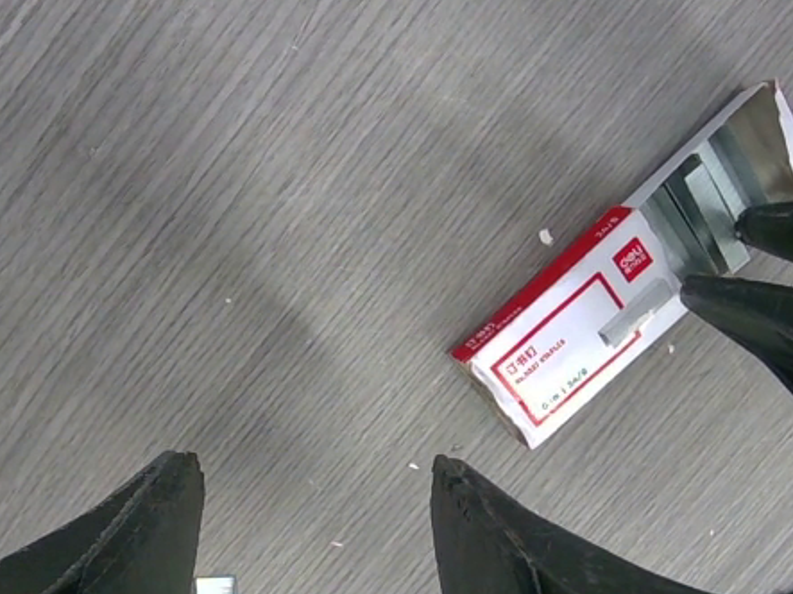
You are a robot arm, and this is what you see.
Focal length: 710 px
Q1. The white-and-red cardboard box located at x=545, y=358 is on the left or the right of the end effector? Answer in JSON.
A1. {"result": "right"}

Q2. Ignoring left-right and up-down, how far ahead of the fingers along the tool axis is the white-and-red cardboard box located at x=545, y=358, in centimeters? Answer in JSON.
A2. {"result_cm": 5.6}

